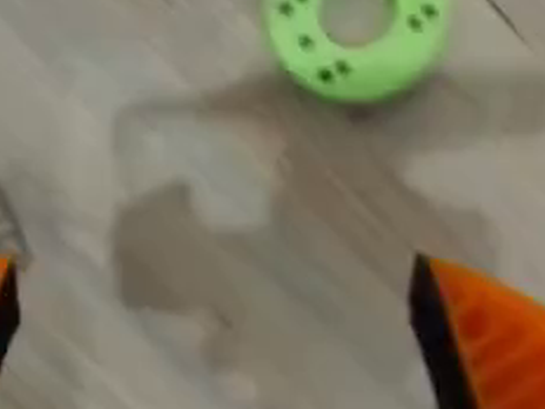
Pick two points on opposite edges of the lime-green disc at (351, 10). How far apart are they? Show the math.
Real size ≈ 8.8 cm
Edge pixels: (266, 10), (449, 10)
Size in the image = 449 - 266 = 183 px
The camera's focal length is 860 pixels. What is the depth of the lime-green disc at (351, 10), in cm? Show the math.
Distance = focal length * real size / size in the image = 860 * 8.8 / 183 = 41.4 cm
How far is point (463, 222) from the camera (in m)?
0.449
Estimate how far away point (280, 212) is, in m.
0.452
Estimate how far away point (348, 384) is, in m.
0.466
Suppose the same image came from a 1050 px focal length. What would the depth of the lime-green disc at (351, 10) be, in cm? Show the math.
Distance = focal length * real size / size in the image = 1050 * 8.8 / 183 = 50.5 cm
